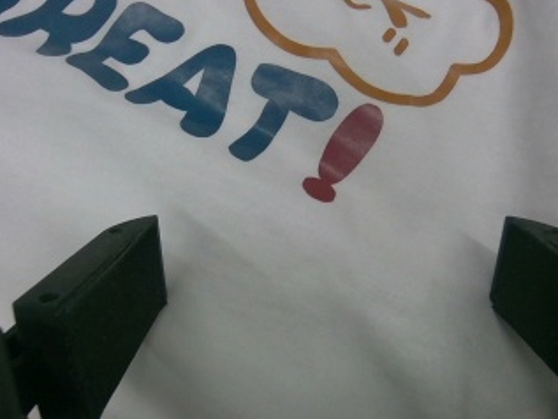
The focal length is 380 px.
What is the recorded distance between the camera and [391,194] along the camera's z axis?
0.11 m

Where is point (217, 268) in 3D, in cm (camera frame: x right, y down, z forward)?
(-1.5, 1.4, 9.3)

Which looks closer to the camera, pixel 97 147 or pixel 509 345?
pixel 509 345

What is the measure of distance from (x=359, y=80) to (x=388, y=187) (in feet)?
0.13

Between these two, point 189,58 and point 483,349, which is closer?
point 483,349

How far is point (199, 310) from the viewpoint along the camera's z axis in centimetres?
9.0

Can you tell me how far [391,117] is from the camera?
118 mm

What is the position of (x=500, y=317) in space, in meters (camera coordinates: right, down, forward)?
(0.051, 0.025, 0.086)

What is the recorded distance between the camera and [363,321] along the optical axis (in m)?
0.09

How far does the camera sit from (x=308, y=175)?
0.11 metres

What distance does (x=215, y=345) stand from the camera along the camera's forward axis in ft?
0.28

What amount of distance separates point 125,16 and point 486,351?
149 millimetres

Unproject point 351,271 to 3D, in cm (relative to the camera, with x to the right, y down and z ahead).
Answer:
(1.7, 1.5, 9.0)

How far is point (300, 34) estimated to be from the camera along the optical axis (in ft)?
0.43

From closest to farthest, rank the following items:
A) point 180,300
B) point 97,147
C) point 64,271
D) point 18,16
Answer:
point 64,271 → point 180,300 → point 97,147 → point 18,16

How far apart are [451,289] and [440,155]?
4.4cm

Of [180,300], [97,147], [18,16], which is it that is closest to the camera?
[180,300]

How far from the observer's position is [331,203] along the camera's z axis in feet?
0.36

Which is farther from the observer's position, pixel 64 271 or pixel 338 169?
pixel 338 169

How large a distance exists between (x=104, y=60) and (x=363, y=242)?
10.3cm

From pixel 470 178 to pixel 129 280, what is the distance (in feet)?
0.31

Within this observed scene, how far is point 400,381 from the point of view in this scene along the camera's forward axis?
8.2cm

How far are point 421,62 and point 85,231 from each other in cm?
11.4
